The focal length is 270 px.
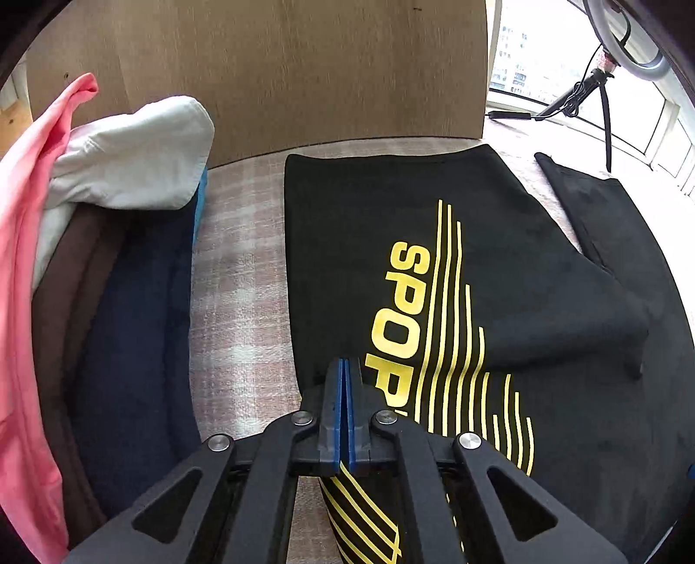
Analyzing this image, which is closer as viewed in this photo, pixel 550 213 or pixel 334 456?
pixel 334 456

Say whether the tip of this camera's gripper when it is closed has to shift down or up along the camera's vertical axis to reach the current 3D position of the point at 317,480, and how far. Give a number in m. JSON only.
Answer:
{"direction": "down", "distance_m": 0.060}

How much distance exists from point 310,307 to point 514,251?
15.6cm

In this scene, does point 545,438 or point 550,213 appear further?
point 550,213

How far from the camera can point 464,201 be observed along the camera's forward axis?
0.656ft

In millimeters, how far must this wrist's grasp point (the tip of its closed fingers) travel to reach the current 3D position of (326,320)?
30

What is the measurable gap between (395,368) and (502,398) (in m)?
0.066

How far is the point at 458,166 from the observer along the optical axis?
0.227 metres

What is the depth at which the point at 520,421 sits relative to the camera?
0.376 ft

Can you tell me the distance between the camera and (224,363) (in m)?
0.144

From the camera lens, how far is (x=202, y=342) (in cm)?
15.1

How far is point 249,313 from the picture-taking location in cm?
15.9

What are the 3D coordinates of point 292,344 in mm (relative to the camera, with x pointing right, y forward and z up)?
(-29, 147, -29)

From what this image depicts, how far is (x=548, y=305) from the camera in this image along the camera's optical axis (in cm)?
14.4

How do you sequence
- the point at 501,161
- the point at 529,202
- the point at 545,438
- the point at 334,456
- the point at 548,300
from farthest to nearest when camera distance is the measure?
the point at 501,161, the point at 529,202, the point at 548,300, the point at 545,438, the point at 334,456

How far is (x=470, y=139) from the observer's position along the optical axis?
25.9 centimetres

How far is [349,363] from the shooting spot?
118 mm

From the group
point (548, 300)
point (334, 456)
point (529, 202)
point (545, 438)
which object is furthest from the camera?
point (529, 202)

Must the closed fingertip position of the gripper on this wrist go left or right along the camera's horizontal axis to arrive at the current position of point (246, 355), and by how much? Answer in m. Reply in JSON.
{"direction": "left", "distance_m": 0.056}

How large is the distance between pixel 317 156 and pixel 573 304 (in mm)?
262

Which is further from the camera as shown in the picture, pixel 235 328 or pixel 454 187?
pixel 454 187

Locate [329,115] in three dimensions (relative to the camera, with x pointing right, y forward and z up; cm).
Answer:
(-1.4, 22.6, 17.8)

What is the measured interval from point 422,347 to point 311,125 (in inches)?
9.15

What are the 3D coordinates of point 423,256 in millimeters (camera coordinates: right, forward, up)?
(53, 172, 24)

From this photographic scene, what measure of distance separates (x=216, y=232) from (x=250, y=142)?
4.43 inches

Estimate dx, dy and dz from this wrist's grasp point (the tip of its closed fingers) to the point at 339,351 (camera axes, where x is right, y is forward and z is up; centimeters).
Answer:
(-0.2, 1.1, 0.3)

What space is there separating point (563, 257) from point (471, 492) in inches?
8.24
